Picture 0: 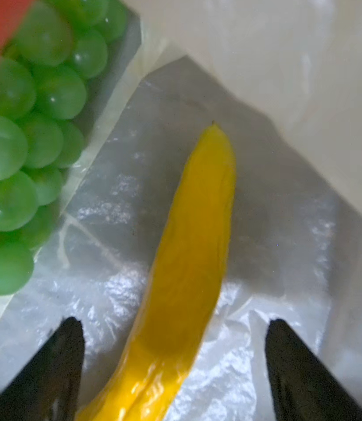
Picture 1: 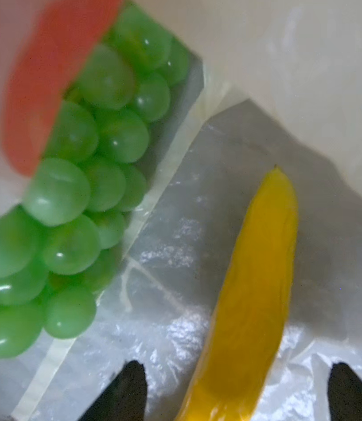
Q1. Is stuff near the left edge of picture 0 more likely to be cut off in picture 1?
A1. no

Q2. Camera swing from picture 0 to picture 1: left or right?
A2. left

